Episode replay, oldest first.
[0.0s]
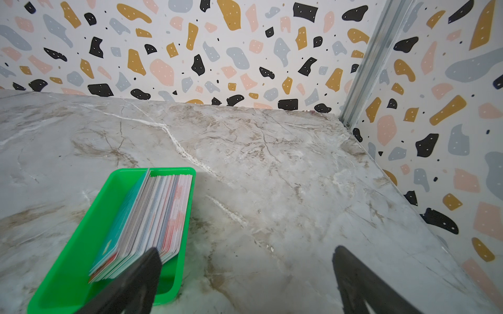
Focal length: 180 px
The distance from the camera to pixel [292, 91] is 47.1 centimeters.
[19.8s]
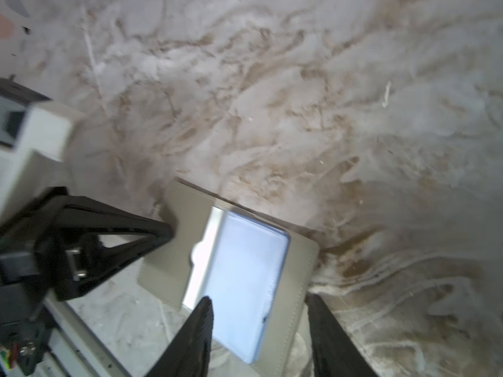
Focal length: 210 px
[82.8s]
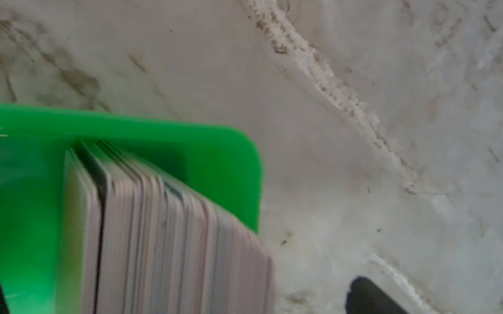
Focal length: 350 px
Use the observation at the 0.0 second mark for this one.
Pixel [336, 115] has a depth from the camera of 51.0 centimeters.
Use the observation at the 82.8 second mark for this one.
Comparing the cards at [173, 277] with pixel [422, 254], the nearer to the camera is the cards at [173, 277].
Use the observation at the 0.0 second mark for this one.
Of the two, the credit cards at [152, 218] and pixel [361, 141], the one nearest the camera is the credit cards at [152, 218].
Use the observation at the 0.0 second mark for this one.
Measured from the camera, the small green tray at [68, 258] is 14.3 centimeters away.
